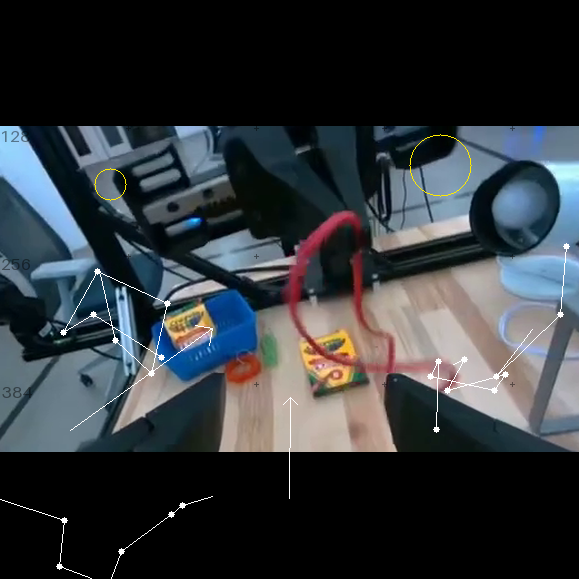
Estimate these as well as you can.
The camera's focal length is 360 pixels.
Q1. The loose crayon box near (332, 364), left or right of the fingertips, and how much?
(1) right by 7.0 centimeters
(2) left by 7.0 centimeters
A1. (1) right by 7.0 centimeters

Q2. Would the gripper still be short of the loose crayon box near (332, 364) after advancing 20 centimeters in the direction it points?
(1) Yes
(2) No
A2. (1) Yes

